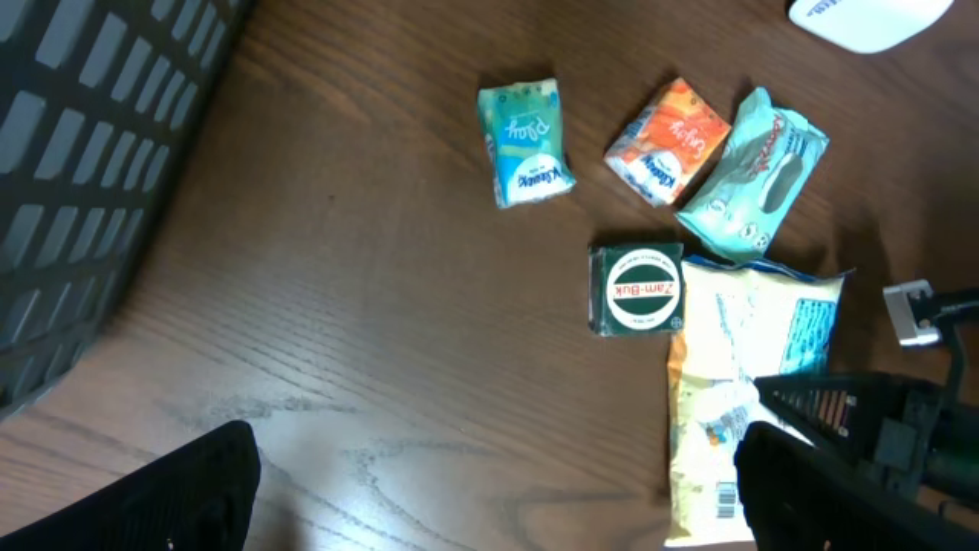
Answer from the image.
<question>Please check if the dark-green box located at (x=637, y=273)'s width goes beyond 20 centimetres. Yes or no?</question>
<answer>no</answer>
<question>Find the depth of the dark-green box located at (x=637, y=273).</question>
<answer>340 millimetres</answer>
